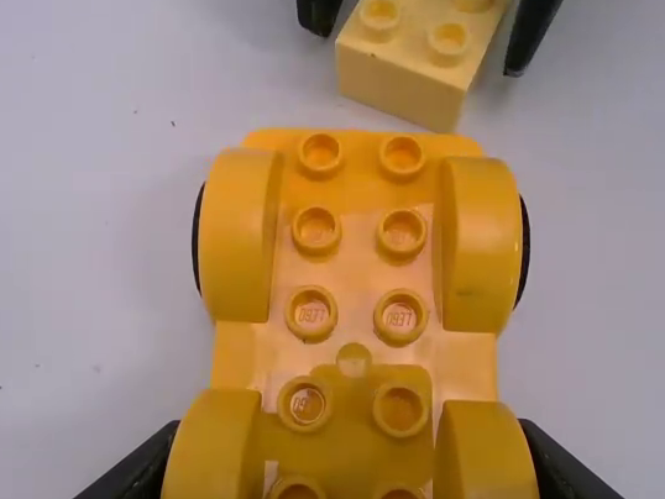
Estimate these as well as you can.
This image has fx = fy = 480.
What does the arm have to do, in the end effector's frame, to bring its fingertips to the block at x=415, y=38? right by 1.7 cm, up by 7.3 cm, forward by 5.0 cm
